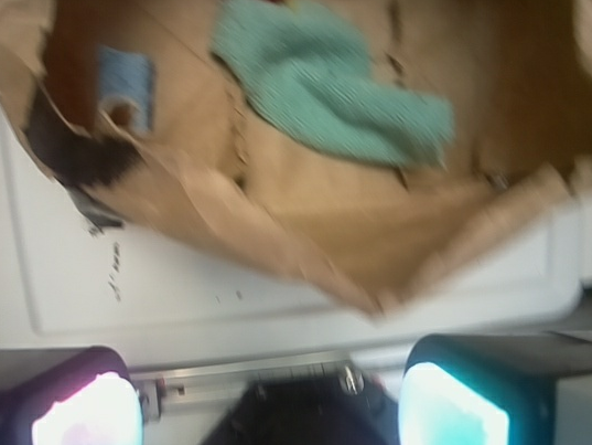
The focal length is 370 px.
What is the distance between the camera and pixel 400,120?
7.5 inches
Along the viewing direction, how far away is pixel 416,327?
8.7 inches
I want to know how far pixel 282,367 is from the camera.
8.5 inches
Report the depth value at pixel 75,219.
7.8 inches
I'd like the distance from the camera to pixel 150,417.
8.4 inches
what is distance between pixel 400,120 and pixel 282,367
6.1 inches
